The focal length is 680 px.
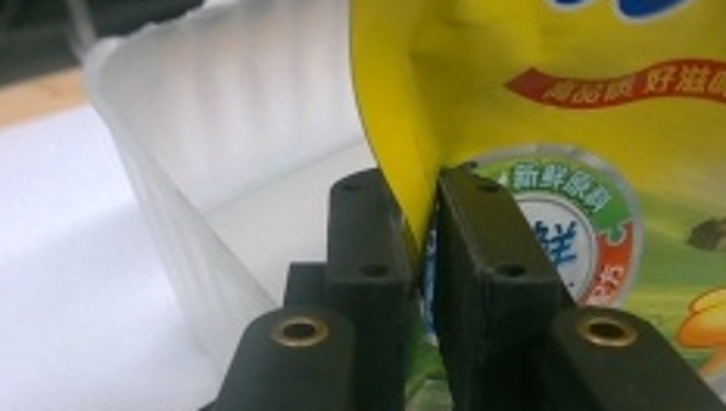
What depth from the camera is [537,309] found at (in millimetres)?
78

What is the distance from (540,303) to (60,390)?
179 mm

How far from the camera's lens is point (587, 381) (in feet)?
0.21

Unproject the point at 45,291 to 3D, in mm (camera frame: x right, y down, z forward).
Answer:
(-112, 30, 237)

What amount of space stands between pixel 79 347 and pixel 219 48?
4.30 inches

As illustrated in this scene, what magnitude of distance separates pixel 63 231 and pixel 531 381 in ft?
0.74

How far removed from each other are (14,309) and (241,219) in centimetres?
8.6

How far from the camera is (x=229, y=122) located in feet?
0.65

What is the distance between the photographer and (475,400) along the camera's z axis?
0.265ft

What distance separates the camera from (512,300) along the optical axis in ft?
0.25

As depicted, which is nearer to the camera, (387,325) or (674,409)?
(674,409)

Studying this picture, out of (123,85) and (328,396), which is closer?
(328,396)

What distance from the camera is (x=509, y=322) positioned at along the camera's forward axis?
0.08 metres

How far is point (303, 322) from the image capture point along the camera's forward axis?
78 mm

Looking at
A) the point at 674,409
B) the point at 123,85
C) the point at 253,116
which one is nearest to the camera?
the point at 674,409

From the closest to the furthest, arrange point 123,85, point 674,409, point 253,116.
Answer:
1. point 674,409
2. point 123,85
3. point 253,116

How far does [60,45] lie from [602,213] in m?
1.75

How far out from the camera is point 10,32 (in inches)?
65.40

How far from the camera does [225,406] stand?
0.06 metres

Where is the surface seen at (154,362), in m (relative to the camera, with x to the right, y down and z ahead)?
(-0.068, 0.051, 0.217)

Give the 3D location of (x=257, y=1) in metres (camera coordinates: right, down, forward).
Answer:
(-0.029, -0.056, 0.189)

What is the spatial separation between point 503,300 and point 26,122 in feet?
0.97

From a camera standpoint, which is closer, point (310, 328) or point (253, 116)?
point (310, 328)
